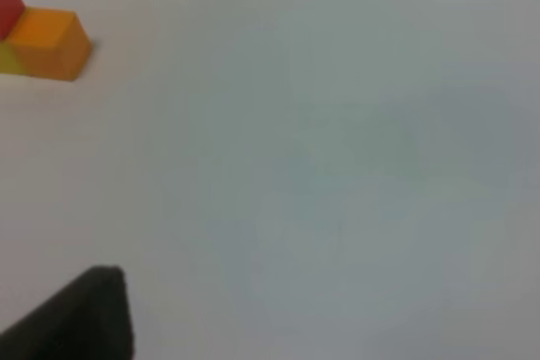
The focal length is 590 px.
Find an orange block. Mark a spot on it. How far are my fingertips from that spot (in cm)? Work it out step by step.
Where the fingertips would meet: at (336, 297), depth ≈ 12.0 cm
Orange block: at (49, 41), depth ≈ 46.4 cm
Forward = object depth - fingertip depth = 46.4 - 12.0 = 34.4 cm
Right of the fingertips ≈ -20.9 cm
Down from the fingertips ≈ -11.0 cm
Distance = √(forward² + right² + down²) = √(34.4² + (-20.9)² + (-11.0)²) = 41.7 cm
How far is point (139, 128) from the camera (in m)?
0.46
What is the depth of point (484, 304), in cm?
36.8
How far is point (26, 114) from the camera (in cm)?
47.6
